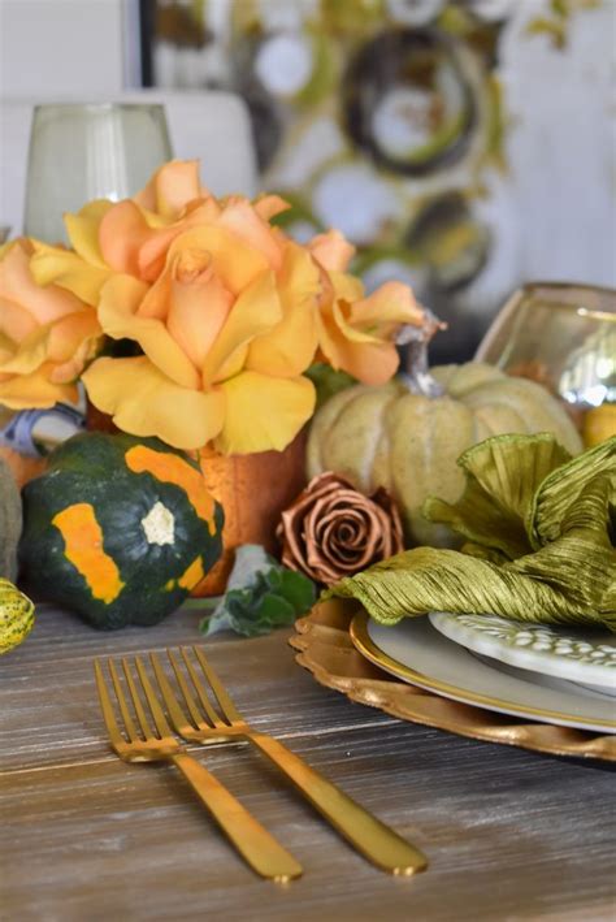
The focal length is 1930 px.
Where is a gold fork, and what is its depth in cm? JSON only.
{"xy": [283, 758], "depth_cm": 77.8}
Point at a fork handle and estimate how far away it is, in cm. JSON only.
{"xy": [345, 813], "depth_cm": 73.5}
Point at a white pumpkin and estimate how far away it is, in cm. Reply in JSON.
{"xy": [426, 434], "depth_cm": 107.5}
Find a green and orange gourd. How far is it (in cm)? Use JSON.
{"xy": [118, 529], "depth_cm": 96.1}
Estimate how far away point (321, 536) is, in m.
1.039
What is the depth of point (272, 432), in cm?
100.8
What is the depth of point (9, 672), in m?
0.909
